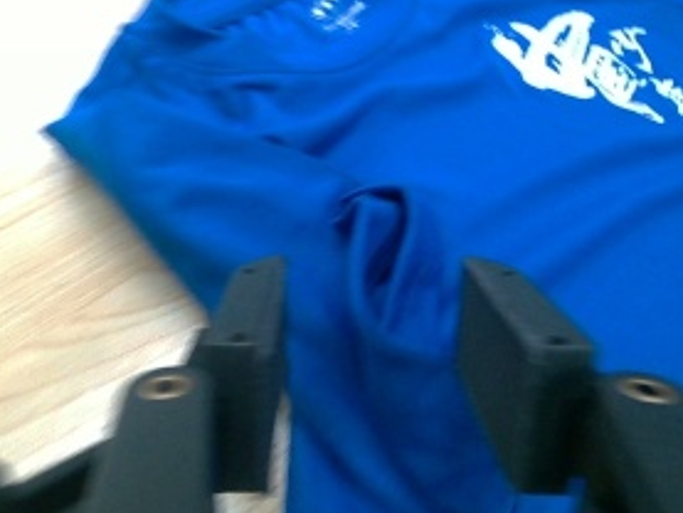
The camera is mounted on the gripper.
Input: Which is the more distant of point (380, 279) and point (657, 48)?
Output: Point (657, 48)
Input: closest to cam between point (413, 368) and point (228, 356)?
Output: Point (228, 356)
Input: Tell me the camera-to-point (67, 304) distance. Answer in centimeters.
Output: 15 cm
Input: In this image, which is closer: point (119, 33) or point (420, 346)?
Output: Point (420, 346)
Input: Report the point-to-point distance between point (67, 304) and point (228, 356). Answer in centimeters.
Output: 9 cm
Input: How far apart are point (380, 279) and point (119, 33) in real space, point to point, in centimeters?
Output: 13 cm
